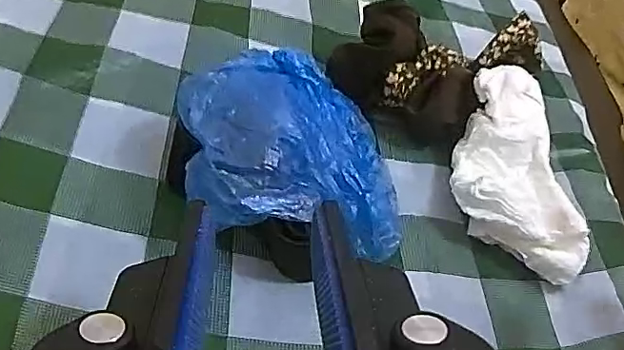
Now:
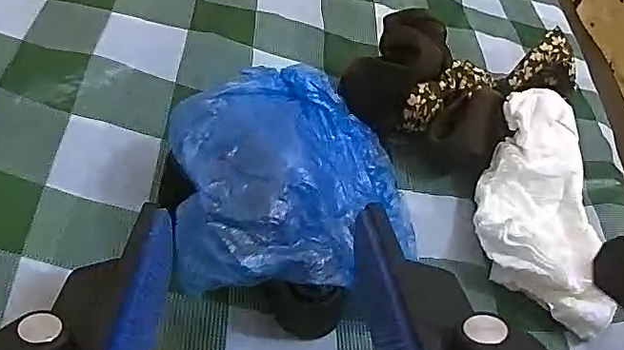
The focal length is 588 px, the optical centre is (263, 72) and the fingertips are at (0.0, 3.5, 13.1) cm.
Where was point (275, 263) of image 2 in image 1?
[271, 203]
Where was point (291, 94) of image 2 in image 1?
[281, 70]
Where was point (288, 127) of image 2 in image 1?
[278, 94]
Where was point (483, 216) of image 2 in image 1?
[458, 177]
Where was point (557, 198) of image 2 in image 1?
[526, 161]
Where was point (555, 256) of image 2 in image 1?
[524, 209]
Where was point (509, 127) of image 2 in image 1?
[479, 100]
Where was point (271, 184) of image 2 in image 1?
[265, 137]
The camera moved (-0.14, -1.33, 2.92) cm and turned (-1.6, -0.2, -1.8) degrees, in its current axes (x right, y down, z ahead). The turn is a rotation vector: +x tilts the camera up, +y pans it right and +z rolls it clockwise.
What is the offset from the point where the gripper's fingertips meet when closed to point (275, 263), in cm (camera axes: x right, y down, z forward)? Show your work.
Match in image 1: (271, 203)
Lens distortion: small
With the camera's turn undone = (271, 203) rotated by (1.6, 0.2, 1.8) degrees = (269, 186)
Parallax in y = 186 - 263 = -77 px
Pixels from centre = 186 - 72 = 114 px
Depth = (focal length * move down - pixels from centre * move ahead) / parallax = (588 * (-1.33) - 114 * 2.92) / (-77) = (-782.04 - 332.88) / (-77) = -1114.92 / (-77) = 14.5 cm
Right of the camera: about 0.3 cm
Down from the camera: about 4.9 cm
Offset = (right, down, depth) - fingertips = (0.3, 4.9, 14.5) - (0.0, 3.5, 13.1) = (0.3, 1.4, 1.4) cm
Is that point where the fingertips would close? maybe
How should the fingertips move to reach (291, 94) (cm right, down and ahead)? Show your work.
Match in image 1: (281, 70)
Lens distortion: small
With the camera's turn undone = (281, 70) rotated by (1.6, 0.2, 1.8) degrees = (283, 54)
Parallax in y = 54 - 94 = -40 px
Pixels from centre = 54 - 72 = -18 px
Depth = (focal length * move down - pixels from centre * move ahead) / parallax = (588 * (-1.33) - (-18) * 2.92) / (-40) = (-782.04 - (-52.56)) / (-40) = -729.48 / (-40) = 18.2 cm
Right of the camera = (x - centre x) * depth / focal length = (291 - 263) * 18.2 / 588 = 0.9 cm
Down from the camera = (y - centre y) * depth / focal length = (94 - 72) * 18.2 / 588 = 0.7 cm
Offset = (right, down, depth) - fingertips = (0.9, 0.7, 18.2) - (0.0, 3.5, 13.1) = (0.9, -2.8, 5.1) cm
Is that point where the fingertips would close? no
